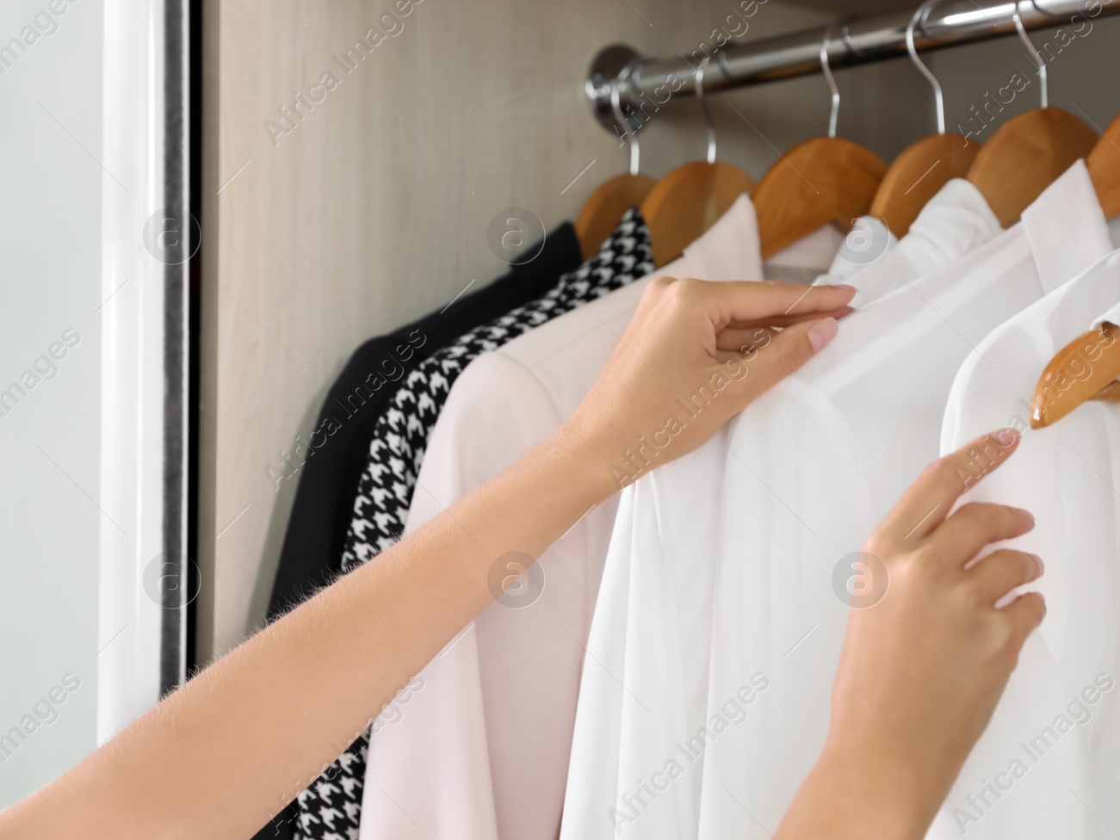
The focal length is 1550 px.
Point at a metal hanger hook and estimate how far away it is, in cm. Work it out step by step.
Position in the image: (919, 60)
Endpoints: (920, 5), (940, 135)
Apparent span = √((940 − 920)² + (135 − 5)²) = 132 px
Real span ≈ 7.5 cm
Distance from the camera = focal length × real span / apparent span = 1550 × 7.5 / 132 = 88.1 cm
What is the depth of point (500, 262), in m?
1.039
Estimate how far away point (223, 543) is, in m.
0.913
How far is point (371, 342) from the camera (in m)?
0.953
